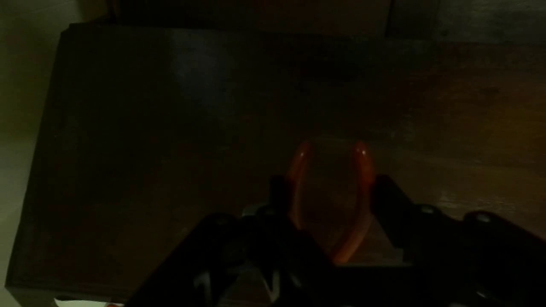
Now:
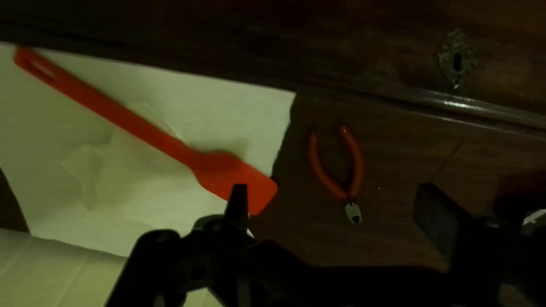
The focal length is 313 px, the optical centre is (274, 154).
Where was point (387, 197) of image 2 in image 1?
out of view
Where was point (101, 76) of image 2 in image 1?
out of view
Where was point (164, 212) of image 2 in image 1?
out of view
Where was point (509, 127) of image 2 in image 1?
out of view
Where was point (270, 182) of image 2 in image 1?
out of view
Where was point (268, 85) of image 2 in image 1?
out of view
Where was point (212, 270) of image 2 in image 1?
on the gripper
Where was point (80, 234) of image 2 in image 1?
out of view
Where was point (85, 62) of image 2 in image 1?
out of view
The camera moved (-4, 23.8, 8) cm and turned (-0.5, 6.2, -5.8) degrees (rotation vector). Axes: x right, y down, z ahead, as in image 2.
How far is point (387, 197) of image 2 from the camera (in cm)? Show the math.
In image 1: out of view, so can't triangulate
Depth: about 32.9 cm
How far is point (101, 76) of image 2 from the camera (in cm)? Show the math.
In image 1: out of view, so can't triangulate
Depth: about 27.6 cm
